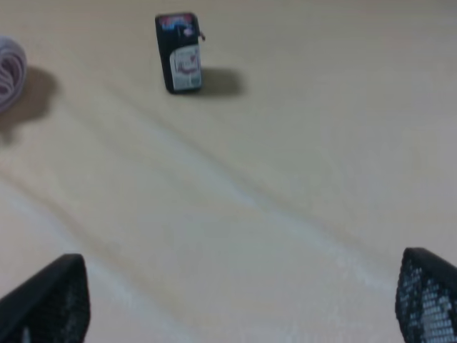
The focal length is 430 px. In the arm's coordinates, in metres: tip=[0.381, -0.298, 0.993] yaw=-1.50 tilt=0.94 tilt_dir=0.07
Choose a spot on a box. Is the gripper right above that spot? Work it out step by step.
Box: pixel (178, 51)
Where the gripper would land: below the image
Error right in the image ≈ -0.046 m
Error up in the image ≈ 0.303 m
Image right, in the arm's axes = (cos(yaw), sin(yaw)) = (cos(-1.50), sin(-1.50)) = (0.071, -0.997)
Image up, in the arm's axes = (-sin(yaw), cos(yaw)) = (0.997, 0.071)
Move = error right × image right + error up × image up = -0.046 × (0.071, -0.997) + 0.303 × (0.997, 0.071) = (0.299, 0.067) m
New position = tip + move = (0.381, -0.298) + (0.299, 0.067) = (0.680, -0.231) m
Length of the move = √(0.299² + 0.067²) = 0.306 m
Lined up (within 0.02 m)? 0.306 ≥ 0.02, so no
